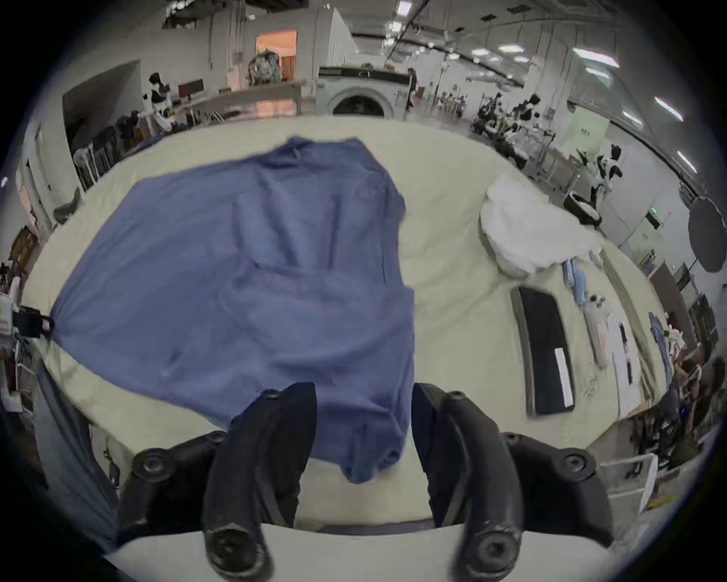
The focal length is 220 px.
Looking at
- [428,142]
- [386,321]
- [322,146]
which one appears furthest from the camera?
[428,142]

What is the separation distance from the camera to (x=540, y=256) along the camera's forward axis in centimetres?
24.8

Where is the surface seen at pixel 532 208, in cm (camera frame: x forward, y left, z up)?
(34.6, -36.4, 17.6)

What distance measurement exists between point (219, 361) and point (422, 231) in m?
0.27

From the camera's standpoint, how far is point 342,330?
0.18 m

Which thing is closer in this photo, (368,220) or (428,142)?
(368,220)

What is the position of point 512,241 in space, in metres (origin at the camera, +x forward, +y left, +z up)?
(0.252, -0.211, 0.069)

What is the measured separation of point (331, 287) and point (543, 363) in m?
0.24

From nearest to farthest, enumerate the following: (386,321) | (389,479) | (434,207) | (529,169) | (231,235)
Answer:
(389,479) → (386,321) → (231,235) → (434,207) → (529,169)

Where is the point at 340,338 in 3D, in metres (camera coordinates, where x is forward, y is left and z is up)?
(0.172, 0.018, -0.039)

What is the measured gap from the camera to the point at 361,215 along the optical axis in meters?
0.27

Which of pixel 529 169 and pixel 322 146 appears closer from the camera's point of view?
pixel 322 146

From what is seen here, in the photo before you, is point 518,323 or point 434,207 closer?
point 518,323

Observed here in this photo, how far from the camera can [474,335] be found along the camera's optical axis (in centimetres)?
18.8

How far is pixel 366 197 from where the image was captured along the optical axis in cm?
29.8

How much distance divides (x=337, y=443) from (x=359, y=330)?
0.299ft

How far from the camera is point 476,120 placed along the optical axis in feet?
14.57

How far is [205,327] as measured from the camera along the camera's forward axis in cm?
16.7

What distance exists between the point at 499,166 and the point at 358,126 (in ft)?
1.63

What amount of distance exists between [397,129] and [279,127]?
40.1cm

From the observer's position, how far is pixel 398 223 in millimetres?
272

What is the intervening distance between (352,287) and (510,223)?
27.1 cm

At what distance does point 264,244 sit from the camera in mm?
233
